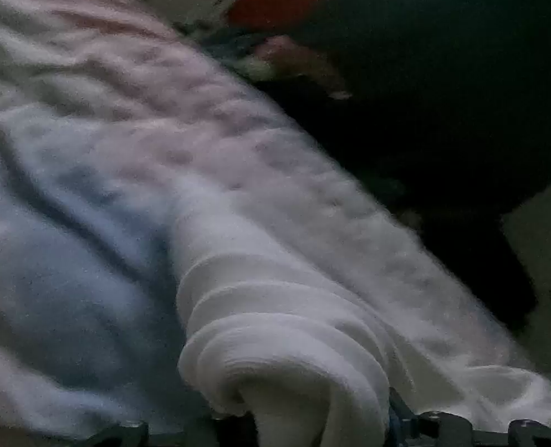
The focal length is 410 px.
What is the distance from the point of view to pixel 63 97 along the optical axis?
32.4cm

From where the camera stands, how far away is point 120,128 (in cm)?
35.7

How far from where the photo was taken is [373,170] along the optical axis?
1.311 meters

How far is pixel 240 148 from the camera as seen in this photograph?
0.511 m

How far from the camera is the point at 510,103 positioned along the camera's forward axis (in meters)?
1.618

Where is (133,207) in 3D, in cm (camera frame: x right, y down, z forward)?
(-11.2, -1.6, 31.3)

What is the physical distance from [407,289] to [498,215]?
165.6 centimetres

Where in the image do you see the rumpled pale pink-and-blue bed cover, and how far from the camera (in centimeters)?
(49, 189), 25.6 centimeters

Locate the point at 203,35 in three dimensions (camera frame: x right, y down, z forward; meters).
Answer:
(-0.244, -0.615, 1.230)

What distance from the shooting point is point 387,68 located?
5.081 ft

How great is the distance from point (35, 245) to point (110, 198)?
8.8 centimetres

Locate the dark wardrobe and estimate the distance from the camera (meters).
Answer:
[520, 78], 1.542 meters

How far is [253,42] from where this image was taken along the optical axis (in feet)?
4.438

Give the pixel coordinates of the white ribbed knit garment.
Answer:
(282, 323)

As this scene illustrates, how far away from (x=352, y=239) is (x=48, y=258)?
45.7 cm

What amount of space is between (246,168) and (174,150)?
110mm

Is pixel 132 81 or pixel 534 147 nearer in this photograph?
pixel 132 81

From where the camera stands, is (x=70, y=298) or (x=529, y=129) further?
(x=529, y=129)

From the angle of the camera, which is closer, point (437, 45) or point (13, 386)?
point (13, 386)

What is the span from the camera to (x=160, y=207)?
32.9 centimetres
